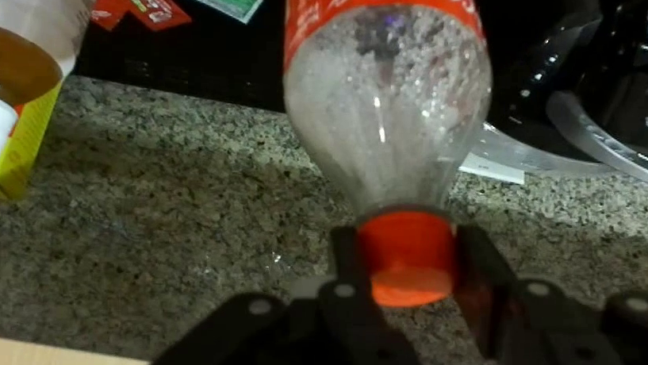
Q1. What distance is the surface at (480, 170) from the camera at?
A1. Approx. 754 mm

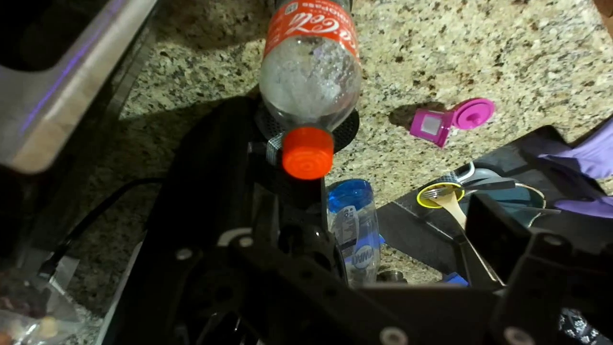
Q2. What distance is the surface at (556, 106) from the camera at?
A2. Approx. 457 mm

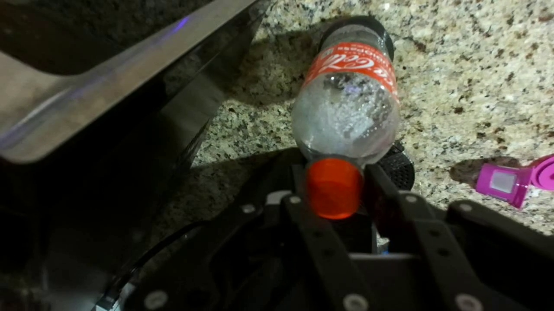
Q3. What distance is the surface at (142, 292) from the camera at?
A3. Approx. 81 mm

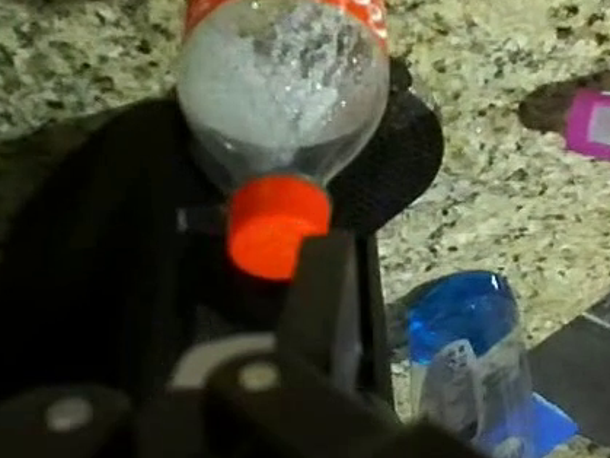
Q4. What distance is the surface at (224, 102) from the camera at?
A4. Approx. 346 mm

